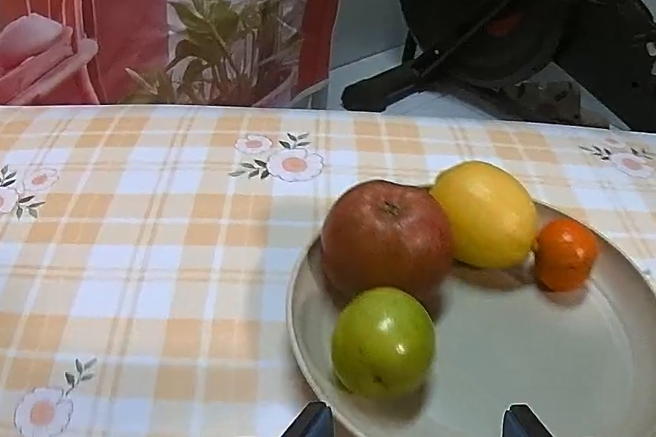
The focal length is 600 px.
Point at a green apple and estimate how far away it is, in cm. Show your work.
Location: (383, 342)
Edge pixels: (383, 288), (383, 401)
Span in pixels = 401 - 288 = 113 px
Actual span: about 4.9 cm
Distance = focal length * actual span / span in pixels = 600 * 4.9 / 113 = 26.0 cm
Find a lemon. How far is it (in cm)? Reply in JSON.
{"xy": [483, 223], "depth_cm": 31.1}
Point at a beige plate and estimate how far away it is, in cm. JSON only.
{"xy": [548, 358], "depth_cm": 30.2}
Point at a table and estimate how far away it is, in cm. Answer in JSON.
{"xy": [26, 253], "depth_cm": 30.3}
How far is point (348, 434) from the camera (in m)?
0.260
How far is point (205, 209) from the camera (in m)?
0.353
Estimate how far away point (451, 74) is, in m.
1.456
